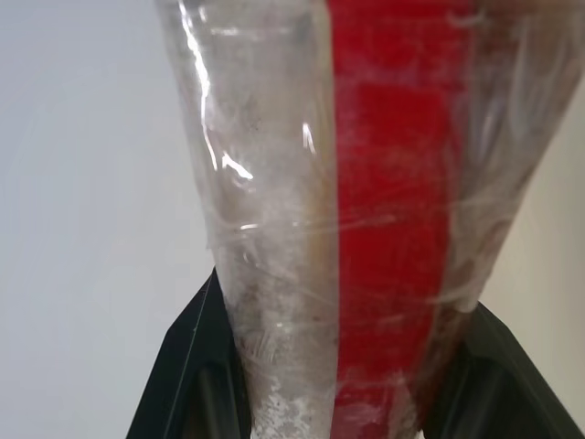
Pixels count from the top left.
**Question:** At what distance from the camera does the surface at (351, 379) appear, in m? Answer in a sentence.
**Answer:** From the lens, the surface at (351, 379) is about 0.062 m away.

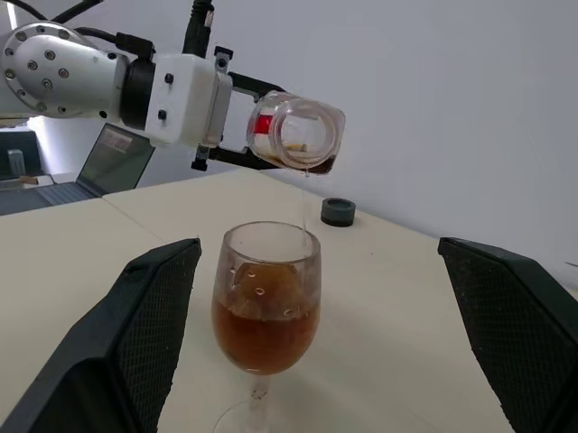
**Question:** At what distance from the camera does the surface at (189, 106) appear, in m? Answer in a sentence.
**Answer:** From the lens, the surface at (189, 106) is about 0.202 m away.

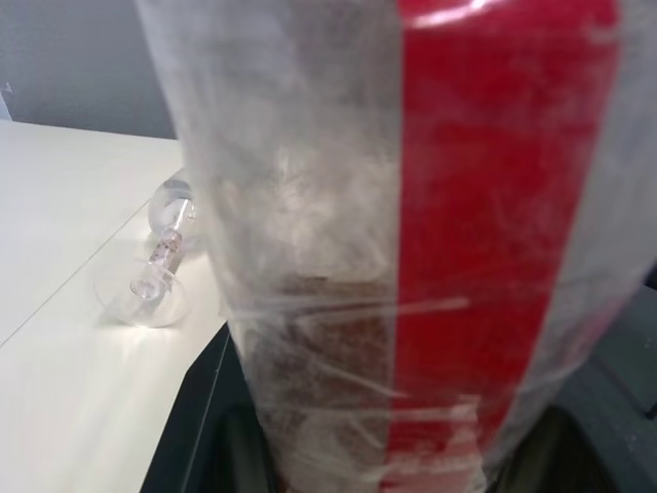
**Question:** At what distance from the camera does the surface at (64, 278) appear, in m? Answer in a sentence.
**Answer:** From the lens, the surface at (64, 278) is about 0.329 m away.

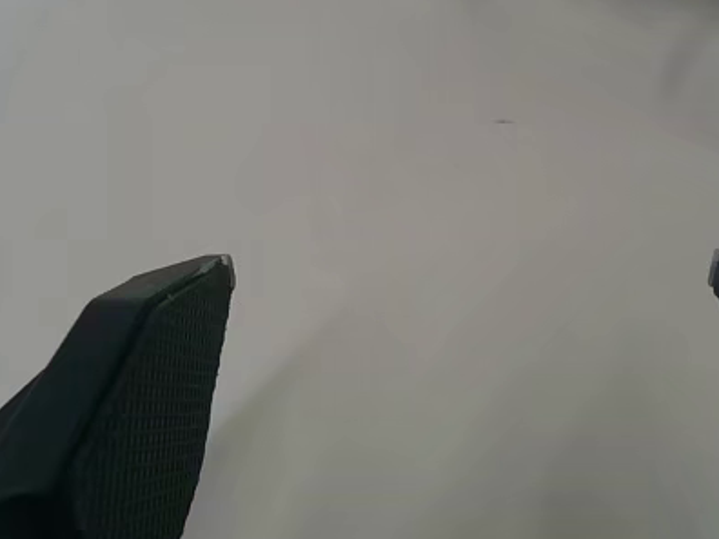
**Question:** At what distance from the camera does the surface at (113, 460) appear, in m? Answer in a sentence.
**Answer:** From the lens, the surface at (113, 460) is about 0.067 m away.

